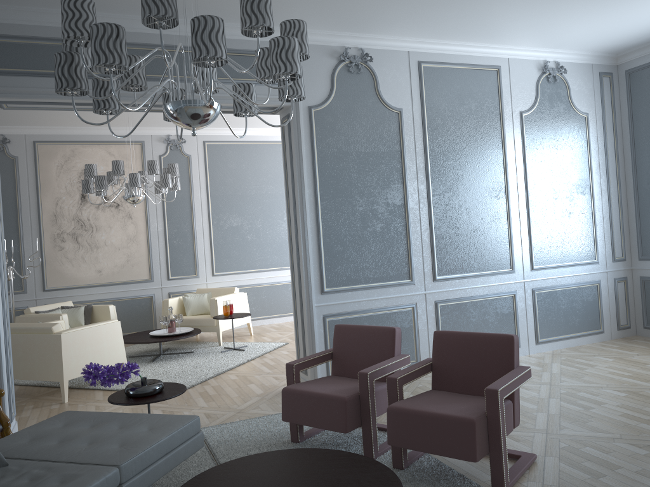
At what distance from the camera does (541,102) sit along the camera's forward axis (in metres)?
5.16

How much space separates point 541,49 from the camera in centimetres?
509

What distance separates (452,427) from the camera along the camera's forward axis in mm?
2452

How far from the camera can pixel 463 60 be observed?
4.85m

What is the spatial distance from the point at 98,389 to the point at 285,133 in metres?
2.71

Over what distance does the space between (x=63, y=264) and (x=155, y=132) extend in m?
2.02

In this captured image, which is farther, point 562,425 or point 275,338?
point 275,338

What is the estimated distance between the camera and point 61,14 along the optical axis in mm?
1935

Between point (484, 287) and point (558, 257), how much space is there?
87 centimetres

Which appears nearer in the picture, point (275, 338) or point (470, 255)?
point (470, 255)

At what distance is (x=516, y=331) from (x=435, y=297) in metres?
0.89

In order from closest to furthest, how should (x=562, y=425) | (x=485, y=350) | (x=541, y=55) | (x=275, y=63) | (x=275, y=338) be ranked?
(x=275, y=63) → (x=485, y=350) → (x=562, y=425) → (x=541, y=55) → (x=275, y=338)

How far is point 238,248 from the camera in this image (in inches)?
306

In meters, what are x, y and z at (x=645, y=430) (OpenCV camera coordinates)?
(1.75, 1.08, 3.08)

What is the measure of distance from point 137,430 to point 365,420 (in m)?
1.12

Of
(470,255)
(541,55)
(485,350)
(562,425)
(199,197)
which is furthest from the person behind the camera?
(199,197)

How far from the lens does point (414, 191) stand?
4.62 meters

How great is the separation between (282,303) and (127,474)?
5.81m

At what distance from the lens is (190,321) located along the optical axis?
657 centimetres

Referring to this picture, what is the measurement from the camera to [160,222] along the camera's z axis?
7.38 m

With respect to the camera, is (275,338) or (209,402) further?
(275,338)

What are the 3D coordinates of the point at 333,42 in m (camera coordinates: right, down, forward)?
(0.07, -1.49, 4.39)

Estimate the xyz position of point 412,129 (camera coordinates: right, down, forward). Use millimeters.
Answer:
(719, -863, 4636)
